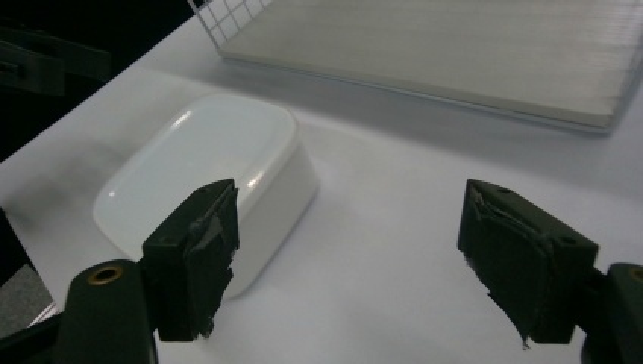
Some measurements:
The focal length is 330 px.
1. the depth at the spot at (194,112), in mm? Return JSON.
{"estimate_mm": 241}
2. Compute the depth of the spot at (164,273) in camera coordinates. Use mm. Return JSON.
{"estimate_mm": 66}
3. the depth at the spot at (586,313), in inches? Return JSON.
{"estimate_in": 2.6}
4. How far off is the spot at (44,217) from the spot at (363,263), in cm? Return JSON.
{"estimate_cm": 32.8}
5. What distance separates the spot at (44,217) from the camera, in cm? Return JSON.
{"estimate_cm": 32.8}
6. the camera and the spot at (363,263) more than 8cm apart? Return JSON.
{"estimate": true}
